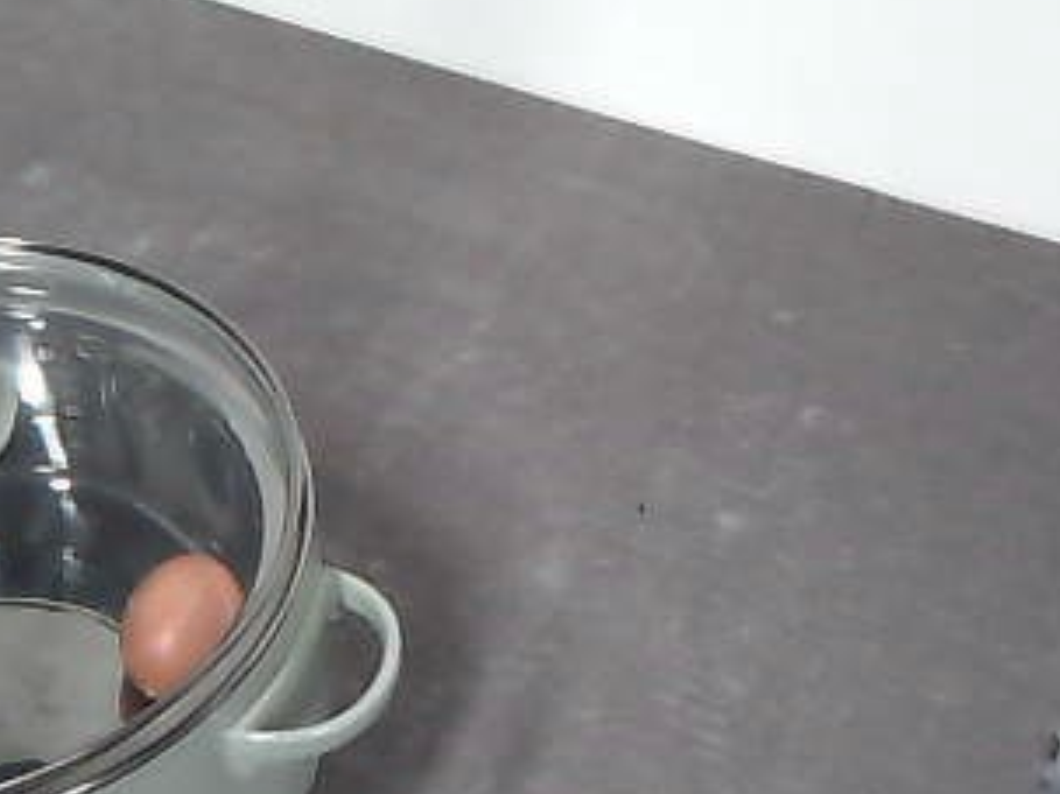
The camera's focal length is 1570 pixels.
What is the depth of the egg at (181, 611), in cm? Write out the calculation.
Real span ≈ 5.0 cm
Edges: (127, 672), (225, 563)
Span in pixels = sqrt((225 - 127)^2 + (672 - 563)^2) = 147 px
Depth = focal length * real span / span in pixels = 1570 * 5.0 / 147 = 53.4 cm
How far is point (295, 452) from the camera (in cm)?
50.4
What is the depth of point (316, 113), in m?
0.88
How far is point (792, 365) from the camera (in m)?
0.77
